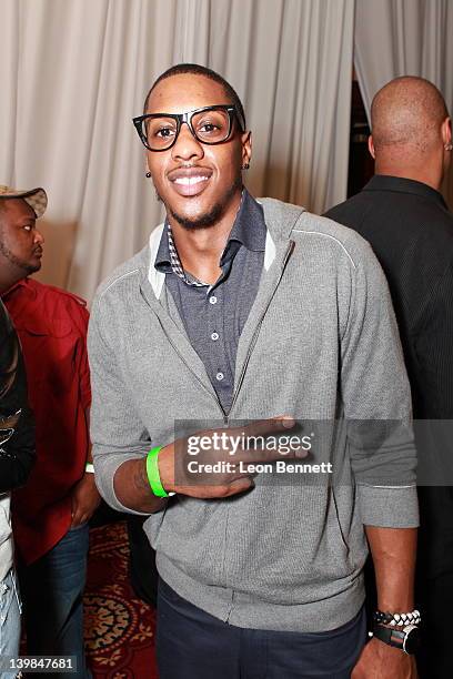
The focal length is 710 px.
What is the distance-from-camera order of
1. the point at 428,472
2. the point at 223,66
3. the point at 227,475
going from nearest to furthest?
the point at 227,475, the point at 428,472, the point at 223,66

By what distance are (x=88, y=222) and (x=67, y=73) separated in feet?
1.80

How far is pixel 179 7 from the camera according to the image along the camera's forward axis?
9.75 ft

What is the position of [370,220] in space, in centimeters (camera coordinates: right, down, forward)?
(35, -29, 176)

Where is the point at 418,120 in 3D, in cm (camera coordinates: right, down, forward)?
(51, -59, 192)

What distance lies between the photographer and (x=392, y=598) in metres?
1.18

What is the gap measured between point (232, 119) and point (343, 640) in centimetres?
90

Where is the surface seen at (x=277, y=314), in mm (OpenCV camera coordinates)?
(81, -40, 1136)

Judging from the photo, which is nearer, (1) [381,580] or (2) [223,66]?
(1) [381,580]

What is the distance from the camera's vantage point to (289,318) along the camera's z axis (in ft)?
3.71

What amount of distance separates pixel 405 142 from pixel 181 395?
111 centimetres

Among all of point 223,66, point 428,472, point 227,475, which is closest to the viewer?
point 227,475

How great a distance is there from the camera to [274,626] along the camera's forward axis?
116 centimetres

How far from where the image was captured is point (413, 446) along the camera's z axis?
1.21m

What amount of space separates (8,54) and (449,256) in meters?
1.70

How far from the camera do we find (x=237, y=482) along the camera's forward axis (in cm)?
111

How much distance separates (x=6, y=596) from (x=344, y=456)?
63 centimetres

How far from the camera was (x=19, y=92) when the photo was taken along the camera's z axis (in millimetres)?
2547

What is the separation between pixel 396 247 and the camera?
1.66m

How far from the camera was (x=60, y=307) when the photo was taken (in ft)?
6.31

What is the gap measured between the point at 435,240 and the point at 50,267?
5.05 feet

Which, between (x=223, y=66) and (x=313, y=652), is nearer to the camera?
(x=313, y=652)

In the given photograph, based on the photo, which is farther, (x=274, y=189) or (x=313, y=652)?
(x=274, y=189)
